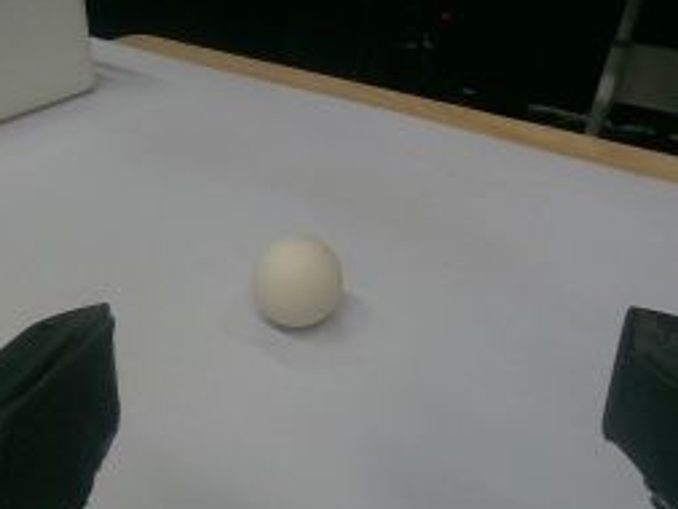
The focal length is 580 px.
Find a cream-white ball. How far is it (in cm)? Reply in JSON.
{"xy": [296, 279], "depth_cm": 24.3}
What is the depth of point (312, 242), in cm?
25.6
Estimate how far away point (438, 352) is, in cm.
25.7
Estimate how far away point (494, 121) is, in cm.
50.6
